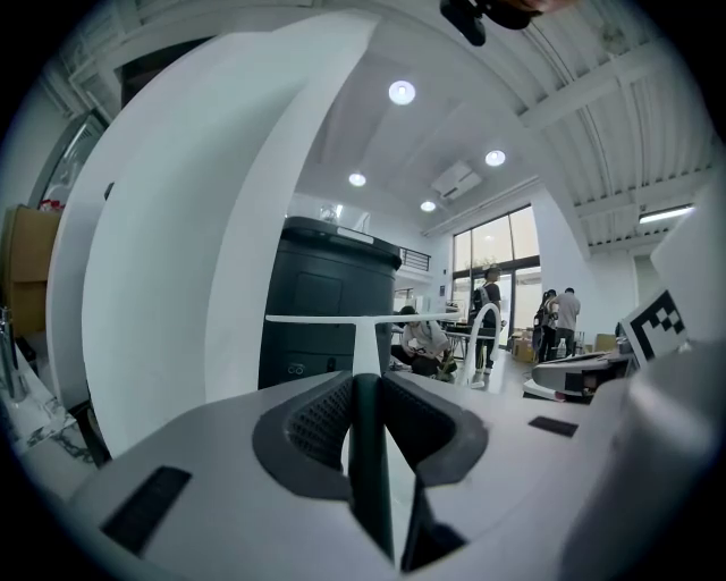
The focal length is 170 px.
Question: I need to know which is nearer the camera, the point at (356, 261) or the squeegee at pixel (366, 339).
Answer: the squeegee at pixel (366, 339)

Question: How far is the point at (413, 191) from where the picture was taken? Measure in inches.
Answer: 213.3 inches

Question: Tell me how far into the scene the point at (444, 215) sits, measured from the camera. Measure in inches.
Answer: 231.3 inches

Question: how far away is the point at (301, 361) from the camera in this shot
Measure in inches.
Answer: 19.7 inches

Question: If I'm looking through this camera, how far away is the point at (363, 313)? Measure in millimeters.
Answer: 601 millimeters

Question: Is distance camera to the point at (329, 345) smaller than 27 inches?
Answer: yes

